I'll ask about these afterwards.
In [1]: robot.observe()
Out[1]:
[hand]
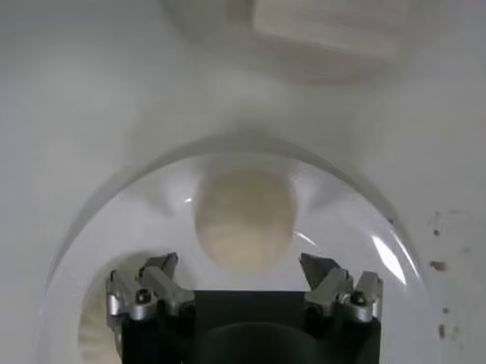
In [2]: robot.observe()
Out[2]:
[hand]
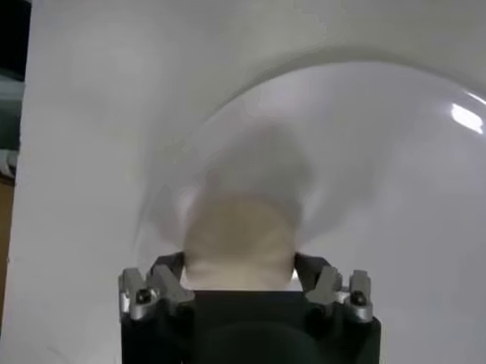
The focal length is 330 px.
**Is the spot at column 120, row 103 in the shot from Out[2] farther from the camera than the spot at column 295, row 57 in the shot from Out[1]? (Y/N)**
N.

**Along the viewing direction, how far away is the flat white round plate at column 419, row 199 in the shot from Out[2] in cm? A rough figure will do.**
25 centimeters.

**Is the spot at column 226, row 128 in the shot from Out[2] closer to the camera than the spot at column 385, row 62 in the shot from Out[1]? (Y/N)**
Y.

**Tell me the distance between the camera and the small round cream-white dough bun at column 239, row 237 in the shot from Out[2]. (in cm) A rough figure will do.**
23 centimeters.

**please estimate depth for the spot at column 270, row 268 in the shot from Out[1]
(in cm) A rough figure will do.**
28 centimeters.

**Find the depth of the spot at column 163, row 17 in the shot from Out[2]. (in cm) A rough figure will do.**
25 centimeters.

